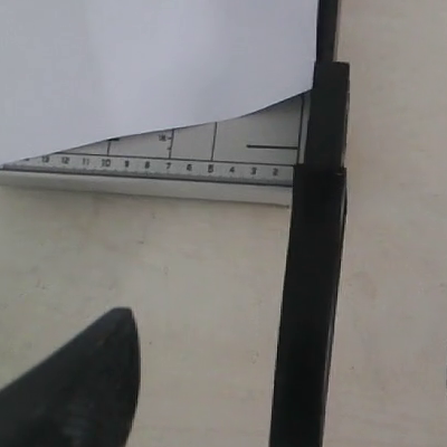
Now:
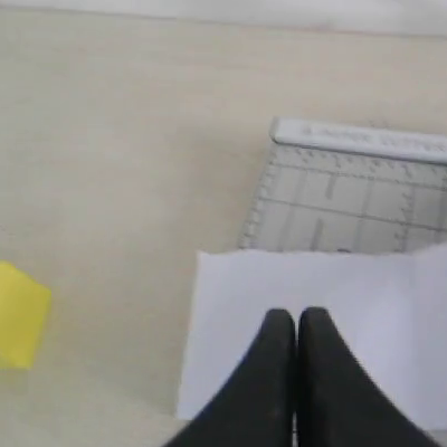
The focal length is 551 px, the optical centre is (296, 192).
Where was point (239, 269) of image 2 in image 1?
out of view
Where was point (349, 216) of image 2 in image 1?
out of view
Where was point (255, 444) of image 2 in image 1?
on the gripper
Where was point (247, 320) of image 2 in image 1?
[22, 46]
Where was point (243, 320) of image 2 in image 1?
[16, 48]
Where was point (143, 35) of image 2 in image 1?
out of view
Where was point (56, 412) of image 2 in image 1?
out of view
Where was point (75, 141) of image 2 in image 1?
out of view
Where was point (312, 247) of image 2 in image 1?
out of view
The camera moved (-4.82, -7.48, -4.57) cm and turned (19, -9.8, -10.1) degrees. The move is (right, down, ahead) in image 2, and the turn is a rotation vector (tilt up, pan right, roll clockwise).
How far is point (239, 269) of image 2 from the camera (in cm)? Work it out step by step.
Match in image 1: out of view, so can't triangulate
Depth ≈ 37.3 cm
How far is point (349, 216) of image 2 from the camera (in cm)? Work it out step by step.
Match in image 1: out of view, so can't triangulate
Depth ≈ 37.7 cm
